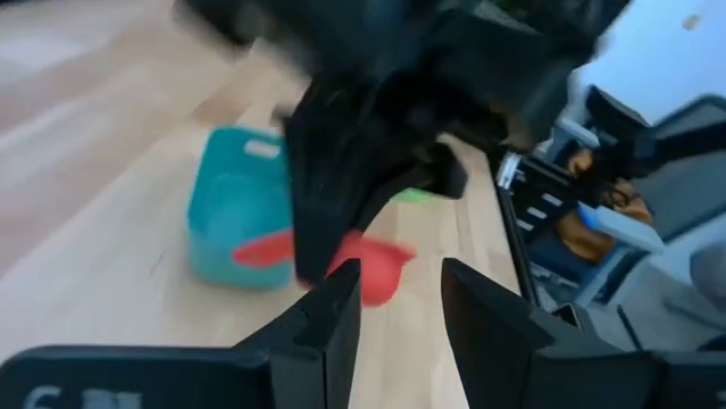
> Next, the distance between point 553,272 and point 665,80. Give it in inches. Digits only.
98.1
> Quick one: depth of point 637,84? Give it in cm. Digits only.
283.2
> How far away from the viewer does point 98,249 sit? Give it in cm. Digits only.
28.4
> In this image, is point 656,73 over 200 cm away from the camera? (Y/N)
Y.
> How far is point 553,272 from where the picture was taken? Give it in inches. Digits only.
48.0
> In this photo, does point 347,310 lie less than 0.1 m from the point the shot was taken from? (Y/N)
Y.
